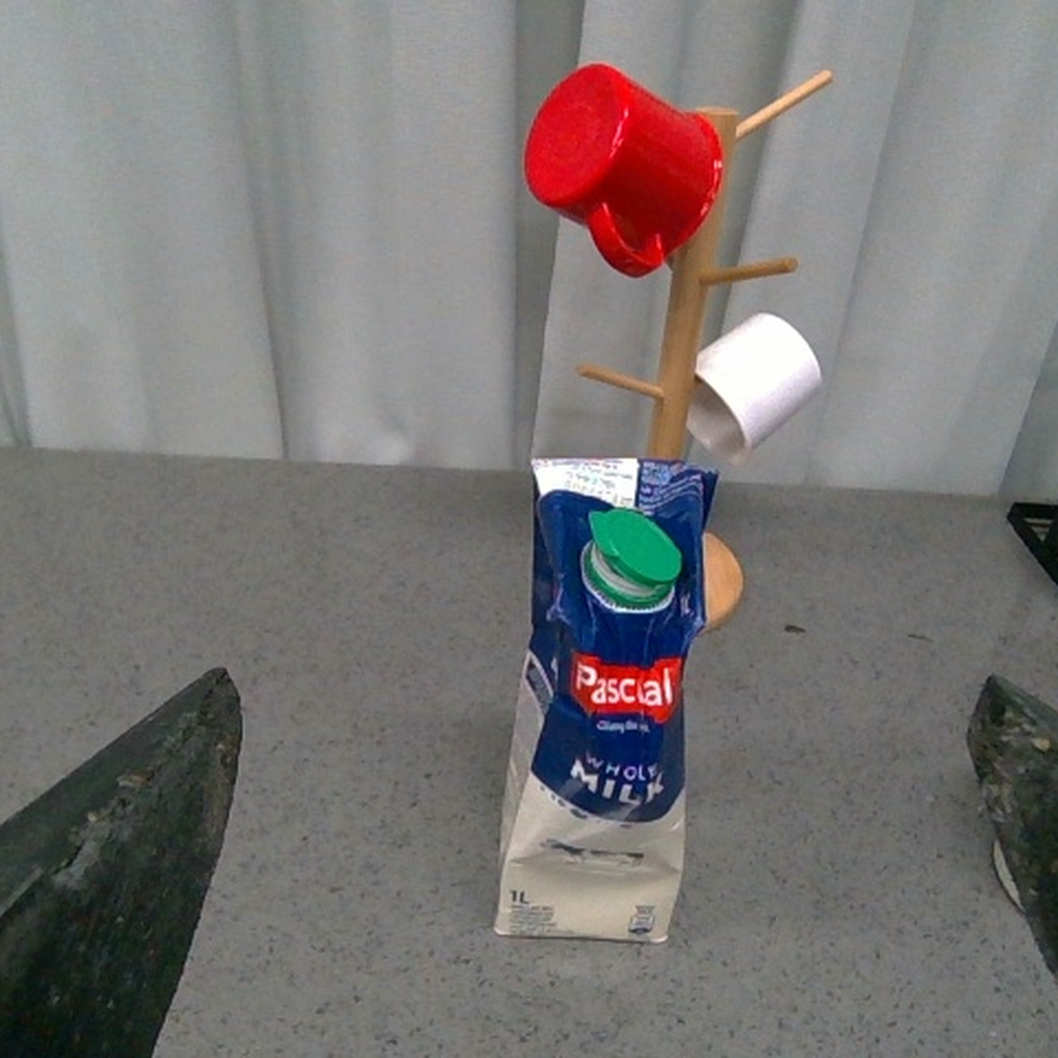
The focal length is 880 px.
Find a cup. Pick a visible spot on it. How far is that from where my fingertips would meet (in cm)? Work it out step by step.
Where the fingertips would meet: at (596, 728), depth ≈ 10.2 cm
Cup: at (624, 164), depth ≈ 38.7 cm
Ahead = object depth - fingertip depth = 38.7 - 10.2 = 28.5 cm
Right of the fingertips ≈ 3.8 cm
Down from the fingertips ≈ -18.8 cm
Distance = sqrt(ahead^2 + right^2 + down^2) = sqrt(28.5^2 + 3.8^2 + (-18.8)^2) = 34.4 cm
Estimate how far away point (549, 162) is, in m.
0.407
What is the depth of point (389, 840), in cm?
41.2
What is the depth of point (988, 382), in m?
0.667
